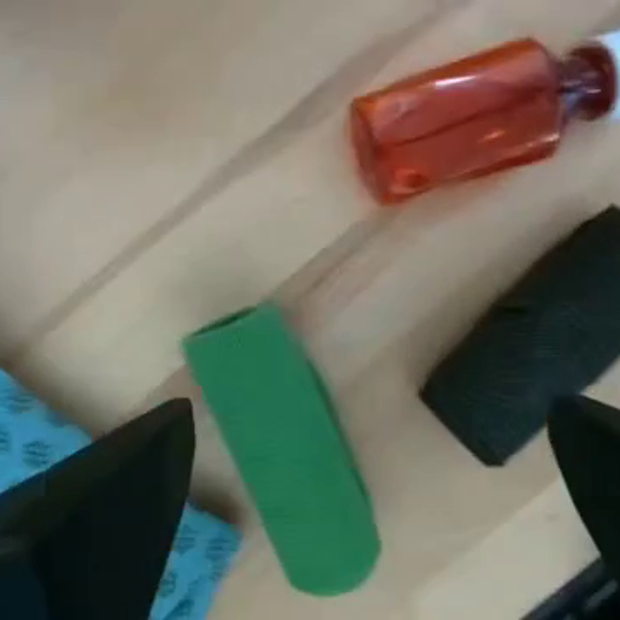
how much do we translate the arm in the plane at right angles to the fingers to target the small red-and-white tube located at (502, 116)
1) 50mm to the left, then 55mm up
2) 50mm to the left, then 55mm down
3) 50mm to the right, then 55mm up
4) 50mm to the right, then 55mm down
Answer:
3)
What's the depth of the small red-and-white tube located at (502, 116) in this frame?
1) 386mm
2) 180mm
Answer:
2)
